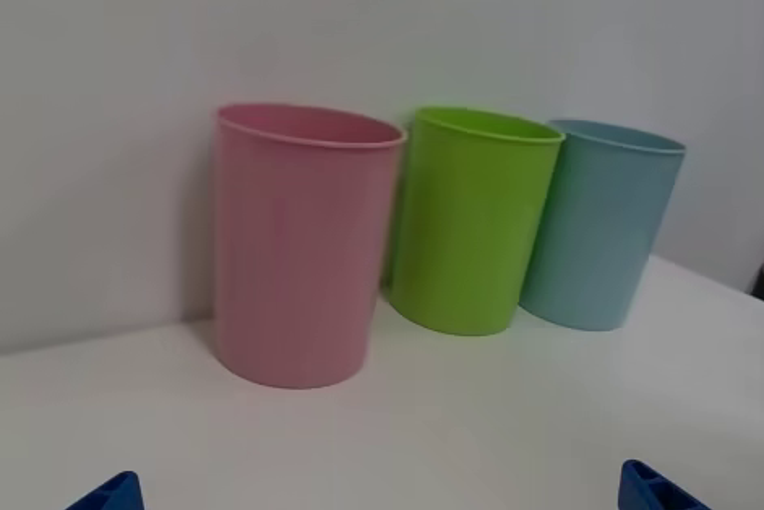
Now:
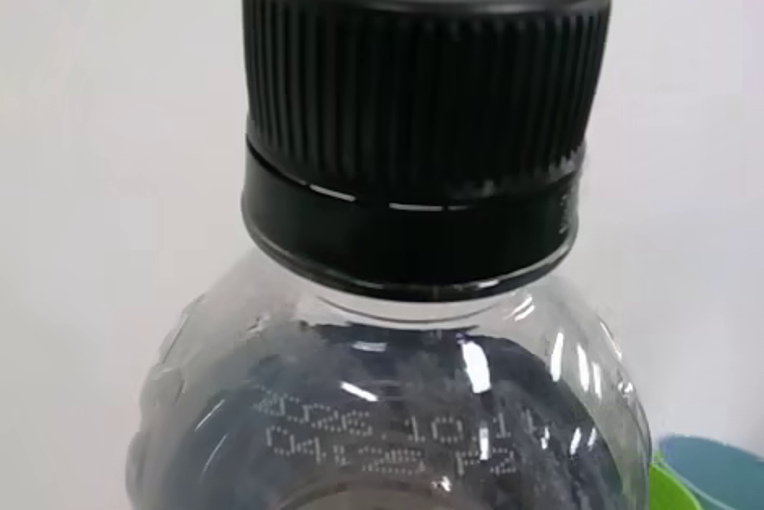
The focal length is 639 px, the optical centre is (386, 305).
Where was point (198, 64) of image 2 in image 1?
out of view
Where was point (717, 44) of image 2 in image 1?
out of view
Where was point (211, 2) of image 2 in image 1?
out of view
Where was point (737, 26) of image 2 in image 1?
out of view
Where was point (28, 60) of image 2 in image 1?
out of view
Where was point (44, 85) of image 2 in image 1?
out of view
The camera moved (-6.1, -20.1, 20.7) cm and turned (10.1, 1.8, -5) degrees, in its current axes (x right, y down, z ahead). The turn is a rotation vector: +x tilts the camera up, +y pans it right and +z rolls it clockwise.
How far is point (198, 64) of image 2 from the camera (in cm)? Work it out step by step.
In image 1: out of view, so can't triangulate
Depth by eye ≈ 31.1 cm
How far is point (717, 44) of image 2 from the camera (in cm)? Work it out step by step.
In image 1: out of view, so can't triangulate
Depth by eye ≈ 54.1 cm
